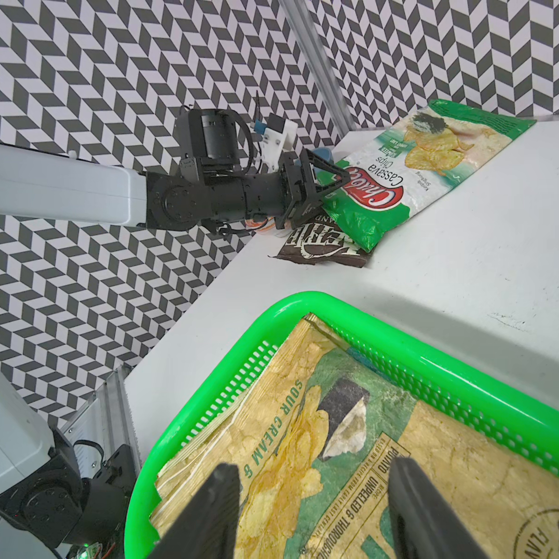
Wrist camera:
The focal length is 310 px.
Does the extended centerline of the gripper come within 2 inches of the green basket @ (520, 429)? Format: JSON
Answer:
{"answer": false}
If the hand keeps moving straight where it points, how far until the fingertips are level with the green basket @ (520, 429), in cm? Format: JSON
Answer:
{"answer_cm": 6.2}
